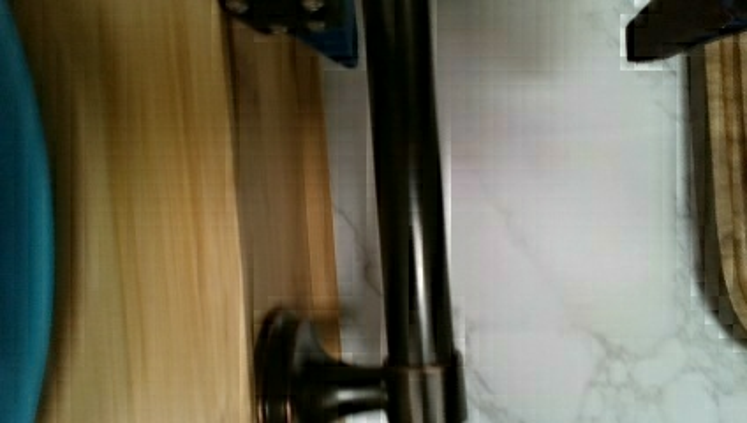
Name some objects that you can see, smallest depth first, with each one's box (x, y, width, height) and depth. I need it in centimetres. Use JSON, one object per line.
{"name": "blue plate", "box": [0, 0, 53, 423], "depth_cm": 10.9}
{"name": "light wooden board", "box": [14, 0, 323, 423], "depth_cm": 13.0}
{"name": "dark metal bar handle", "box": [220, 0, 247, 423], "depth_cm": 16.4}
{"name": "striped wooden cutting board", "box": [689, 33, 58, 293], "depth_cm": 22.7}

